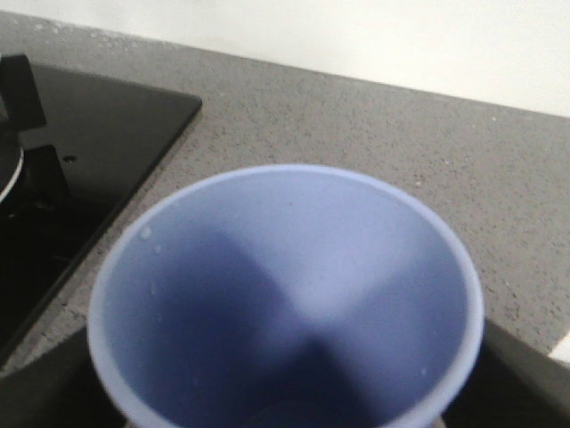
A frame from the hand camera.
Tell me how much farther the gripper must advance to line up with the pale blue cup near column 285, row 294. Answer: That'd be 1.2 centimeters.
